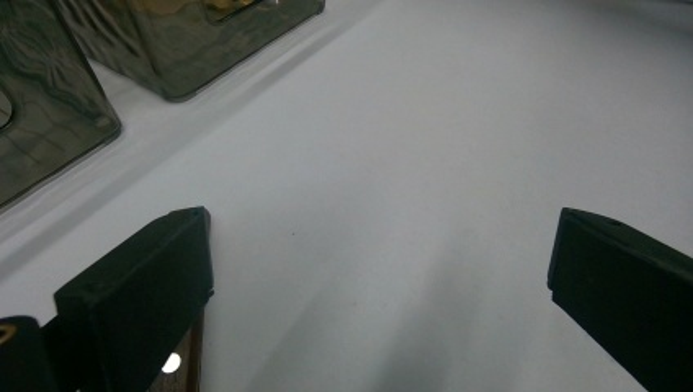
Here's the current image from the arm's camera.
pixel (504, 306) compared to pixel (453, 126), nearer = pixel (504, 306)
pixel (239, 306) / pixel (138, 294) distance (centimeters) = 7
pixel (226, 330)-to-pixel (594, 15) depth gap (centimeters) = 17
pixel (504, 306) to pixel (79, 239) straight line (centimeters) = 17
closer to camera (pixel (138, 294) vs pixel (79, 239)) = pixel (138, 294)
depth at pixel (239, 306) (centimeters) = 13
